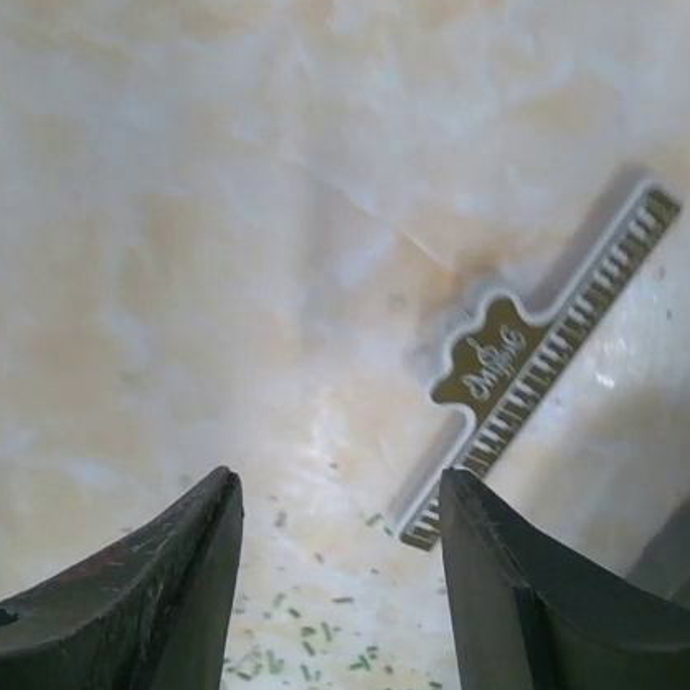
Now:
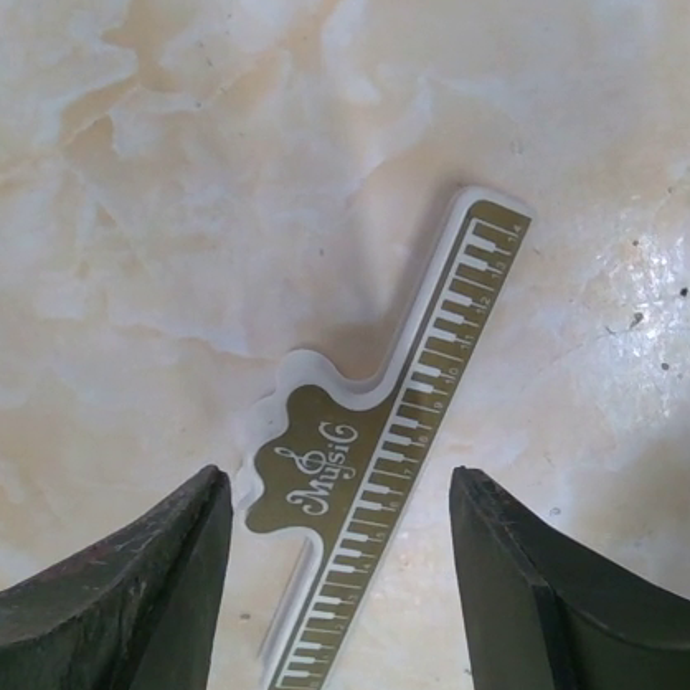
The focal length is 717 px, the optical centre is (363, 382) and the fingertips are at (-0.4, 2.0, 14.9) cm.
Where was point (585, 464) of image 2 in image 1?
[590, 373]
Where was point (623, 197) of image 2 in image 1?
[680, 181]
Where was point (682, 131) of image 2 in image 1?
out of view
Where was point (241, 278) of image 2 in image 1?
[411, 160]
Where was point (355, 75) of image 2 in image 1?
[522, 31]
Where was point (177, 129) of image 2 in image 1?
[376, 23]
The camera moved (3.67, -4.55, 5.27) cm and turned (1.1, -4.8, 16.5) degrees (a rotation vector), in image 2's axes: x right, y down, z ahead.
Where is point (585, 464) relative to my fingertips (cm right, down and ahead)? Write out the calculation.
Match in image 1: (590, 373)
Lens distortion: small
With the camera's turn undone = (590, 373) rotated by (-1.1, 4.8, -16.5) degrees = (647, 312)
Shift in y = 312 - 464 = -152 px
Pixels from centre = 312 - 382 = -70 px
Depth = (focal length * move down - pixels from centre * move ahead) / shift = (717 * (-4.55) - (-70) * 5.27) / (-152) = (-3262.35 - (-368.9)) / (-152) = -2893.45 / (-152) = 19.0 cm
Right of the camera = (x - centre x) * depth / focal length = (585 - 363) * 19.0 / 717 = 5.9 cm
Down from the camera = (y - centre y) * depth / focal length = (464 - 382) * 19.0 / 717 = 2.2 cm
Offset = (right, down, depth) - fingertips = (5.9, 2.2, 19.0) - (-0.4, 2.0, 14.9) = (6.3, 0.2, 4.1) cm
Between the fingers? no
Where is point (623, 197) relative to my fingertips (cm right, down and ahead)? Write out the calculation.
Match in image 1: (680, 181)
Lens distortion: small
With the camera's turn undone = (680, 181) rotated by (-1.1, 4.8, -16.5) degrees = (680, 95)
Shift in y = 95 - 197 = -102 px
Pixels from centre = 95 - 382 = -287 px
Depth = (focal length * move down - pixels from centre * move ahead) / shift = (717 * (-4.55) - (-287) * 5.27) / (-102) = (-3262.35 - (-1512.49)) / (-102) = -1749.86 / (-102) = 17.2 cm
Right of the camera = (x - centre x) * depth / focal length = (623 - 363) * 17.2 / 717 = 6.2 cm
Down from the camera = (y - centre y) * depth / focal length = (197 - 382) * 17.2 / 717 = -4.4 cm
Offset = (right, down, depth) - fingertips = (6.2, -4.4, 17.2) - (-0.4, 2.0, 14.9) = (6.6, -6.4, 2.3) cm
Between the fingers? no
